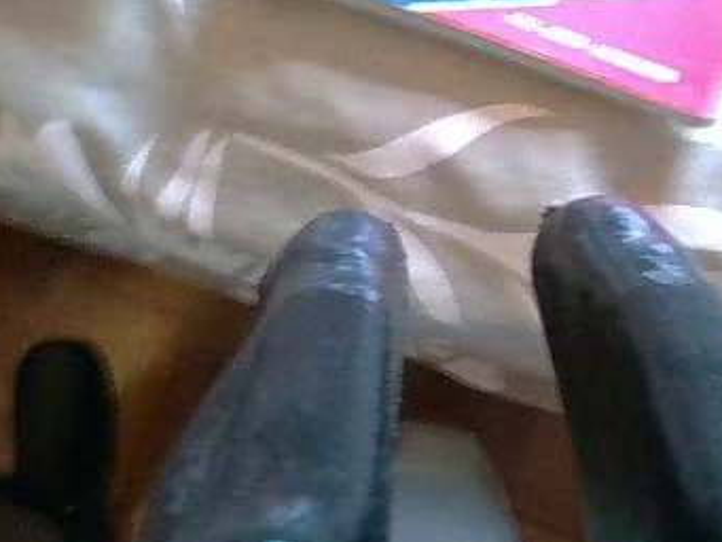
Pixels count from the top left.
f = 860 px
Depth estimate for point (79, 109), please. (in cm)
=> 29.6 cm
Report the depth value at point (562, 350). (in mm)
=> 87 mm
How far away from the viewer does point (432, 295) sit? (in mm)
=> 278 mm
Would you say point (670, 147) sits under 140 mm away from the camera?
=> no
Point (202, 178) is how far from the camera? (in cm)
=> 30.3 cm
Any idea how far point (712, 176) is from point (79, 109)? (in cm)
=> 21.5 cm
